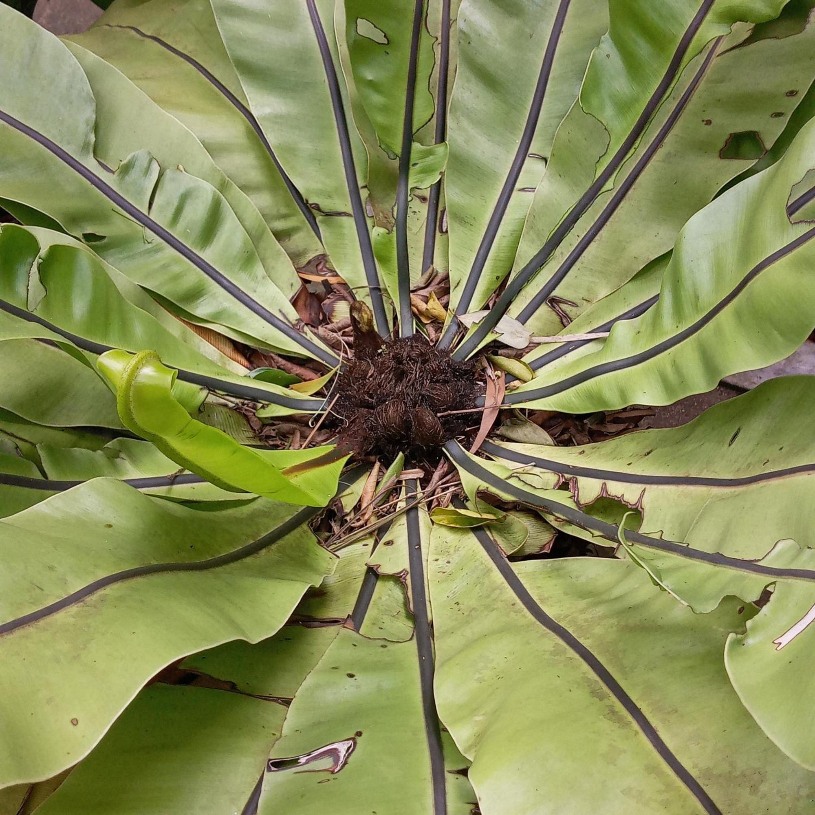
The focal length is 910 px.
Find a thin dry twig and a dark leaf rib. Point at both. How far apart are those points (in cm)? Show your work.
Thin dry twig: at (379, 522), depth ~ 84.3 cm
Dark leaf rib: at (617, 193), depth ~ 87.5 cm
Offset in the image plane ~ 38.8 cm
Depth offset = 87.5 - 84.3 = 3.2 cm
Total distance = sqrt(offset in the image plane**2 + depth offset**2) = sqrt(38.8**2 + 3.2**2) = 38.9 cm
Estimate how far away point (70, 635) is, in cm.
60.4
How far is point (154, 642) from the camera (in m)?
0.618
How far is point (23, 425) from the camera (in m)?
0.858
